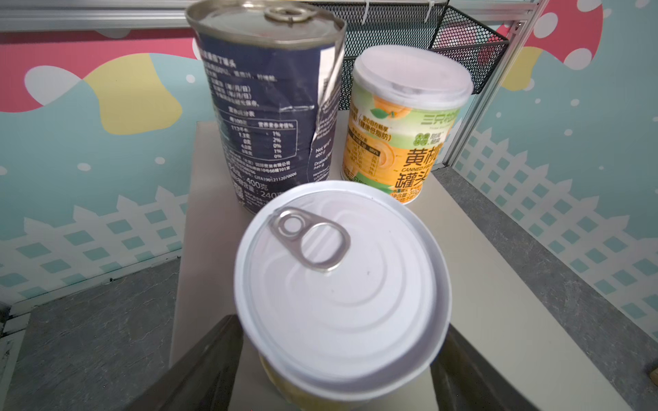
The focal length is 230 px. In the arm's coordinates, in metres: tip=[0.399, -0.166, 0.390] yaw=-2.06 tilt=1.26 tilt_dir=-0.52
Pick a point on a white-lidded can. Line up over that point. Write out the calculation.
White-lidded can: pixel (343, 298)
Where the gripper would land: (331, 331)
Error right in the image ≈ 0.002 m
Error up in the image ≈ 0.001 m
Image right, in the arm's axes = (cos(yaw), sin(yaw)) = (cos(-2.06), sin(-2.06)) = (-0.470, -0.883)
Image up, in the arm's axes = (-sin(yaw), cos(yaw)) = (0.883, -0.470)
Move = error right · image right + error up · image up = 0.002 · (-0.470, -0.883) + 0.001 · (0.883, -0.470) = (0.000, -0.002) m
New position = tip + move = (0.399, -0.166) + (0.000, -0.002) = (0.399, -0.168) m
Distance to move = √(0.000² + (-0.002)²) = 0.002 m
Lined up to begin with (within 0.02 m)? 0.002 < 0.02, so yes
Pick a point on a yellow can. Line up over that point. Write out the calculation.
Yellow can: pixel (412, 87)
Where the gripper would land: (331, 331)
Error right in the image ≈ 0.041 m
Error up in the image ≈ 0.099 m
Image right, in the arm's axes = (cos(yaw), sin(yaw)) = (cos(-2.06), sin(-2.06)) = (-0.470, -0.883)
Image up, in the arm's axes = (-sin(yaw), cos(yaw)) = (0.883, -0.470)
Move = error right · image right + error up · image up = 0.041 · (-0.470, -0.883) + 0.099 · (0.883, -0.470) = (0.068, -0.083) m
New position = tip + move = (0.399, -0.166) + (0.068, -0.083) = (0.467, -0.249) m
Distance to move = √(0.068² + (-0.083)²) = 0.107 m
Lined up to begin with (within 0.02 m)? 0.107 ≥ 0.02, so no
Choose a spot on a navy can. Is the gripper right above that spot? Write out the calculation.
Navy can: pixel (270, 46)
Where the gripper would land: (331, 331)
Error right in the image ≈ -0.030 m
Error up in the image ≈ 0.076 m
Image right, in the arm's axes = (cos(yaw), sin(yaw)) = (cos(-2.06), sin(-2.06)) = (-0.470, -0.883)
Image up, in the arm's axes = (-sin(yaw), cos(yaw)) = (0.883, -0.470)
Move = error right · image right + error up · image up = -0.030 · (-0.470, -0.883) + 0.076 · (0.883, -0.470) = (0.081, -0.009) m
New position = tip + move = (0.399, -0.166) + (0.081, -0.009) = (0.480, -0.175) m
Distance to move = √(0.081² + (-0.009)²) = 0.081 m
Lined up (within 0.02 m)? 0.081 ≥ 0.02, so no
